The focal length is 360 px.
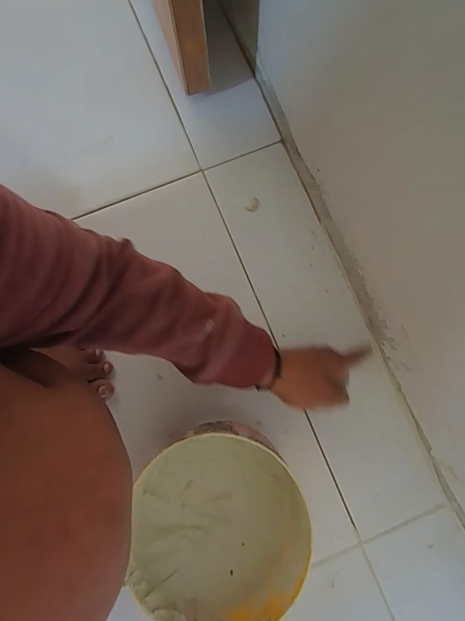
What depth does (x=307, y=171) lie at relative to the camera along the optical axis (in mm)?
445

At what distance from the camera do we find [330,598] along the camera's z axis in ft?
1.377

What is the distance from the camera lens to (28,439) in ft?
0.497

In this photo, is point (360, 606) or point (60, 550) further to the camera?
point (360, 606)

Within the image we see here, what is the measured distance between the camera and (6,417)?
6.02 inches

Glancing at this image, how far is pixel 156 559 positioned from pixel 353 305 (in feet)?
1.147

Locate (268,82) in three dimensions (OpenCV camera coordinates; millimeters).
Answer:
(48, -311, 466)

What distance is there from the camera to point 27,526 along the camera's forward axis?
13.1cm

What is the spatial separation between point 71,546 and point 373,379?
37.9 cm

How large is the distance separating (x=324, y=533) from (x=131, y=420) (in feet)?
0.836

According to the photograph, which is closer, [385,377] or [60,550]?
[60,550]

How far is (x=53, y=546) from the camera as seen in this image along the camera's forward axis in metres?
0.132

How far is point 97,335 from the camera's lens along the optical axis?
309 mm

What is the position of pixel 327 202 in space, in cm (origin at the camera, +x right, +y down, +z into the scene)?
(11.5, -13.2, 42.9)

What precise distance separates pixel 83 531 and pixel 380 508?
394mm

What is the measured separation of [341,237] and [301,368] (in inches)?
6.73

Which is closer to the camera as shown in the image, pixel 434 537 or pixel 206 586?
pixel 206 586

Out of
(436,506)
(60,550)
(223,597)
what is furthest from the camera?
(436,506)

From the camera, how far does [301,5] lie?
0.478 m

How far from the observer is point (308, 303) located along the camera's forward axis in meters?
0.467

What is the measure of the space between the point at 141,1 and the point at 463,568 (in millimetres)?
961

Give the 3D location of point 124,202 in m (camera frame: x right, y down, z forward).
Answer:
(-0.147, -0.149, 0.484)

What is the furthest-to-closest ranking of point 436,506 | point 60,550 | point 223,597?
point 436,506
point 223,597
point 60,550
